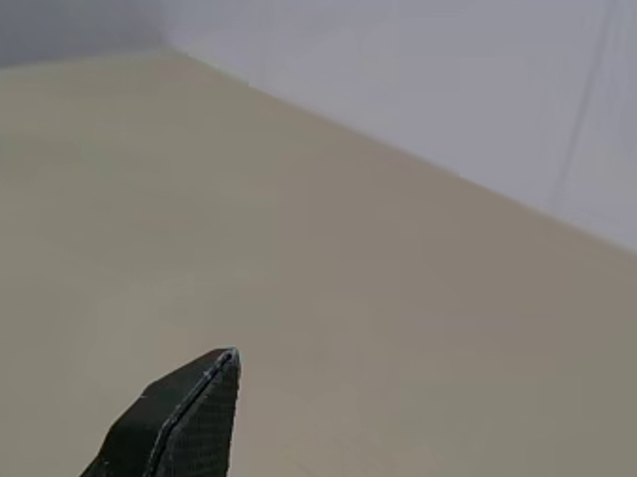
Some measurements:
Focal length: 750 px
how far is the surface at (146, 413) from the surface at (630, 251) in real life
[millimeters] I get 594 millimeters.
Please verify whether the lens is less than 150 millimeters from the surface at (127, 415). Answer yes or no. yes
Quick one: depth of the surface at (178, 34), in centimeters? 88.3 centimeters or so.
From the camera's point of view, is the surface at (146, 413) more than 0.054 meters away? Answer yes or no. yes
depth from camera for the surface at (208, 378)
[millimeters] The surface at (208, 378) sits about 98 millimeters away.
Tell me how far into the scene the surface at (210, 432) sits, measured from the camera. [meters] 0.093 meters or so.
